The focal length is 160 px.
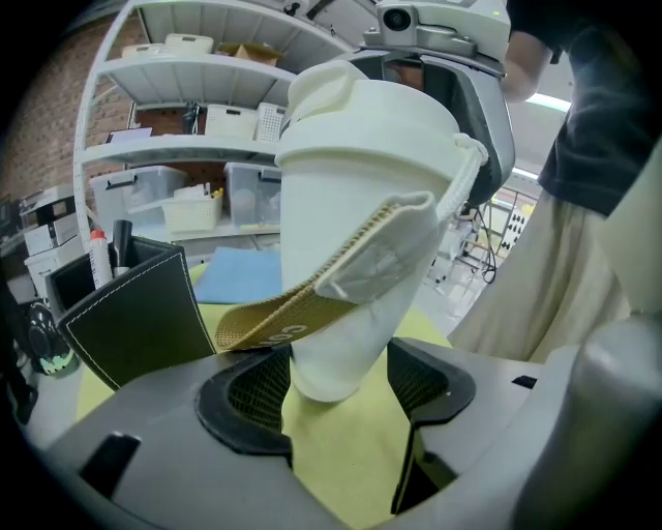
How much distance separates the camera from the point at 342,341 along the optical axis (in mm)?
84

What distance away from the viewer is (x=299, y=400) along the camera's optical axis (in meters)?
0.12

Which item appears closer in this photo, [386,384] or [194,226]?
[386,384]

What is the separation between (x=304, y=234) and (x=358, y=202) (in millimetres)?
27

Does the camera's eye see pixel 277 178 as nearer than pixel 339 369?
No

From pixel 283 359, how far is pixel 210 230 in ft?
2.71

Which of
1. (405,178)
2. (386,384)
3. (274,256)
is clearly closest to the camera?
(405,178)

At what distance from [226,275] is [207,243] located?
682mm

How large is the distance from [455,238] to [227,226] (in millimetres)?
2888

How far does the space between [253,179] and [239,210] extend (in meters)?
0.16

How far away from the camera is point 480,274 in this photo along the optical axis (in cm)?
233.3

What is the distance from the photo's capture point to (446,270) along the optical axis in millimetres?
2521

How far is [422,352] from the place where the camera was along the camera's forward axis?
0.263 ft

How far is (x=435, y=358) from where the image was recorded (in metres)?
0.07

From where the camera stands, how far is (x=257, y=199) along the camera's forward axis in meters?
0.67

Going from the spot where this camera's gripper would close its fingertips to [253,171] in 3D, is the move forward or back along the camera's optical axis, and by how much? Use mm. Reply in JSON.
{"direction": "forward", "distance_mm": 460}

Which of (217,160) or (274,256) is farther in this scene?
(217,160)

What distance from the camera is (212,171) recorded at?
3.044 ft

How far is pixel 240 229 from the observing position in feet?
2.35

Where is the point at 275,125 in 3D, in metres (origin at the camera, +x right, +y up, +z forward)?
(-0.317, 0.725, 0.637)

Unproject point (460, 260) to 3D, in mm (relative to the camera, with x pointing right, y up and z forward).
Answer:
(2399, 62, 2558)

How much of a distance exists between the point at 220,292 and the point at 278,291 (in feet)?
0.29

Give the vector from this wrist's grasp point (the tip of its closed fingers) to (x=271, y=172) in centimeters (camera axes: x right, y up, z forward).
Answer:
(-29.3, 45.8, 50.0)

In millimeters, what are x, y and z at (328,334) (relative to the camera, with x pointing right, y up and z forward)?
(-4, -39, 82)

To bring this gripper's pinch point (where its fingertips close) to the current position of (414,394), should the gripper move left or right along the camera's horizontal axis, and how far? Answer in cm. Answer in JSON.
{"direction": "right", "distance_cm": 4.1}

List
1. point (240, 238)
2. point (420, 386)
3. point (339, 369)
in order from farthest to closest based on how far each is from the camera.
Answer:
point (240, 238) > point (339, 369) > point (420, 386)

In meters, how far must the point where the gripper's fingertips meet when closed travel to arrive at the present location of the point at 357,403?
0.08
